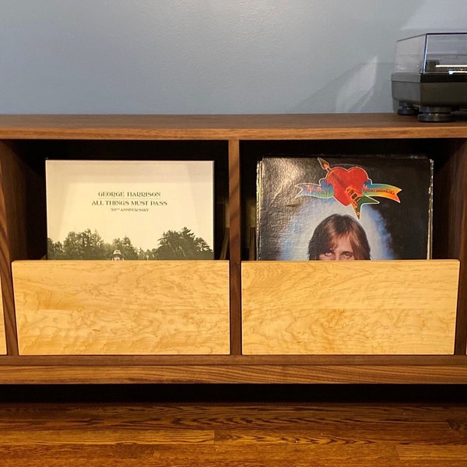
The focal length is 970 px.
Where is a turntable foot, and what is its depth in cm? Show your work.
Pixel: (436, 114)
Endpoints: (419, 114), (453, 114)
Size in pixels = 453 - 419 = 34 px
Actual size ≈ 6.3 cm
Depth = focal length · actual size / size in pixels = 970 · 6.3 / 34 = 179.7 cm
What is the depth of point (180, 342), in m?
1.818
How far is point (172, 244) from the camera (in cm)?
185.2
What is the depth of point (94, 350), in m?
1.826
